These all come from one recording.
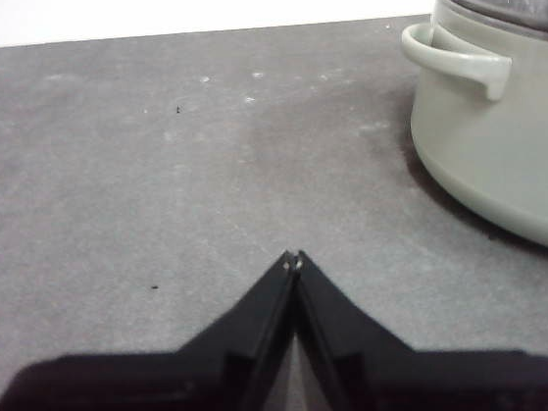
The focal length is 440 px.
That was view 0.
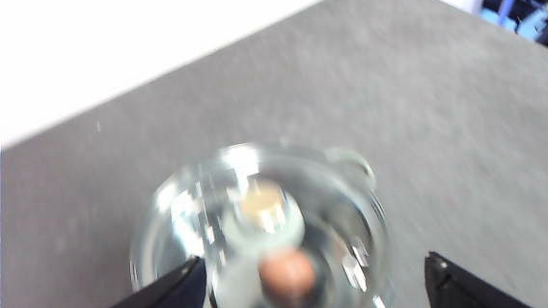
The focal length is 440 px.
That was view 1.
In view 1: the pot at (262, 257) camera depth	14.5 inches.
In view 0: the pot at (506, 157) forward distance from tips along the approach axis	5.0 inches.
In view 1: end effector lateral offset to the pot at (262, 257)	Left: 1.8 inches.
